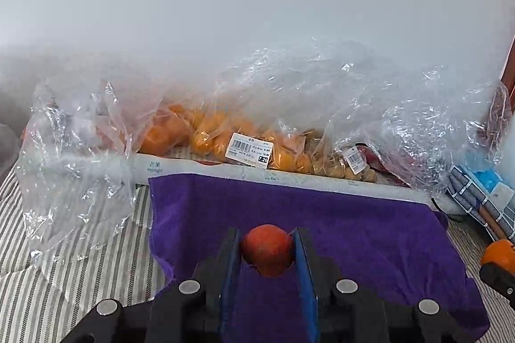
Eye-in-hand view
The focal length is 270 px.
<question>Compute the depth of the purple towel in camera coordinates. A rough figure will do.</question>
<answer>The z-distance from the camera to the purple towel is 0.30 metres.</answer>
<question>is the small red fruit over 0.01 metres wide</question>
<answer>yep</answer>
